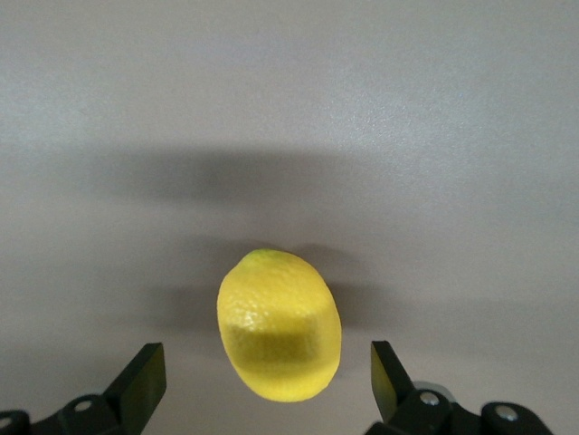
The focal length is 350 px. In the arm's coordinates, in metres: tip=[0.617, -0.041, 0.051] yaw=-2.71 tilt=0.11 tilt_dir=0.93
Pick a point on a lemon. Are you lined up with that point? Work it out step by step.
Lemon: pixel (280, 328)
Spot straight below the gripper: (268, 346)
Offset right in the image ≈ 0.006 m
Offset up in the image ≈ 0.013 m
Image right, in the arm's axes = (cos(yaw), sin(yaw)) = (cos(-2.71), sin(-2.71)) = (-0.908, -0.418)
Image up, in the arm's axes = (-sin(yaw), cos(yaw)) = (0.418, -0.908)
Move = offset right × image right + offset up × image up = 0.006 × (-0.908, -0.418) + 0.013 × (0.418, -0.908) = (0.000, -0.014) m
Target = tip + move = (0.617, -0.041) + (0.000, -0.014) = (0.617, -0.055) m
Length of the move = √(0.000² + (-0.014)²) = 0.014 m
Lined up (within 0.02 m)? 0.014 < 0.02, so yes
